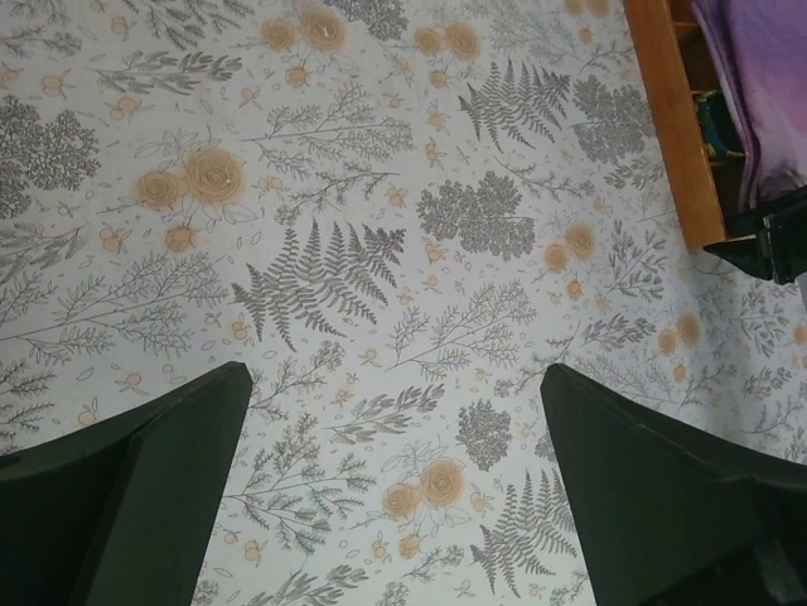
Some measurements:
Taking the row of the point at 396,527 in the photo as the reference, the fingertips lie above it.
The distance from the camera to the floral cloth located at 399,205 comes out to 44.1 cm.
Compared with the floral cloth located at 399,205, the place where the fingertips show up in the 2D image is lower.
